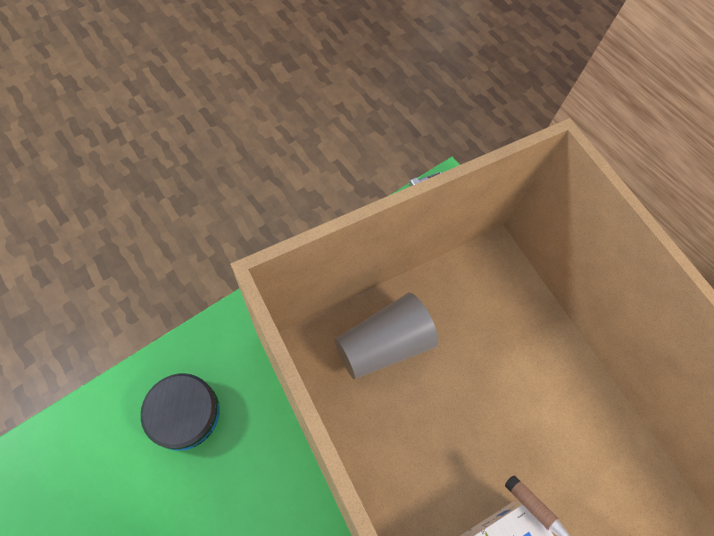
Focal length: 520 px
From this vantage point, how far off is the can at [179, 412]? No need to be exact.

Around 594 mm.

Can you tell how far the spot at [493, 207] is from the camera? No need to be exact.

Around 670 mm.

Estimate the distance from the camera to the spot at [706, 417]. No need to be exact.

Around 557 mm.

I want to know how far the marker at [535, 506] is from the camera. No need to be exact.

Around 531 mm.

whats closer to the camera the cup at [387, 337] or the spot at [314, 210]

The cup at [387, 337].

Work out how much farther the spot at [676, 115] lies from the camera than the spot at [323, 365] does. No need to be exact.

Around 161 mm.

How far is the spot at [532, 355] from me, looking through this camera? No need to be exact.

Around 684 mm.

Depth of the spot at [503, 252] from the viewer? No need to be exact.

Around 744 mm.

